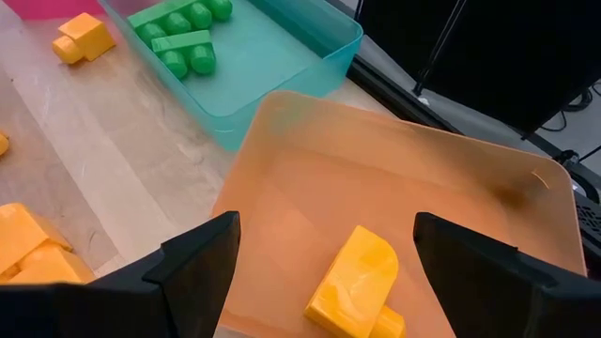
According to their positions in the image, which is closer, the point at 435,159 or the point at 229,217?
the point at 229,217

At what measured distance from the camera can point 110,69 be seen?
0.355m

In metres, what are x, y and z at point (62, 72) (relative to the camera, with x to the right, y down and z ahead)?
(-0.278, -0.113, 0.348)

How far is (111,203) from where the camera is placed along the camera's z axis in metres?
0.275

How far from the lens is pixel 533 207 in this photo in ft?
0.863

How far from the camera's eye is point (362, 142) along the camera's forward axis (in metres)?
0.283

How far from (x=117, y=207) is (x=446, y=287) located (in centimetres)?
28.0

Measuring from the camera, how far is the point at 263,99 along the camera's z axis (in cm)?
25.3

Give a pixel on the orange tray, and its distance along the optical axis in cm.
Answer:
(470, 207), 28.7 cm

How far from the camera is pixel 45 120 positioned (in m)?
0.315

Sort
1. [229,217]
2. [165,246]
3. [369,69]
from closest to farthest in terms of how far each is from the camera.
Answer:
[165,246]
[229,217]
[369,69]

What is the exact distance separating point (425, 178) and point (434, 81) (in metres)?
1.318

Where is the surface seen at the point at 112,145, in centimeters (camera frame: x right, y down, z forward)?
(-19.2, -2.5, 30.4)

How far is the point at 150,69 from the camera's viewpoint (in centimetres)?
35.8

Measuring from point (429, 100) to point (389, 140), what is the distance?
136.5 cm

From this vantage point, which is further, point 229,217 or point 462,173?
point 462,173

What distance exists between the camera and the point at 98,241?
258mm

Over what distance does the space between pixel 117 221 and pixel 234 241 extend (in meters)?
0.221
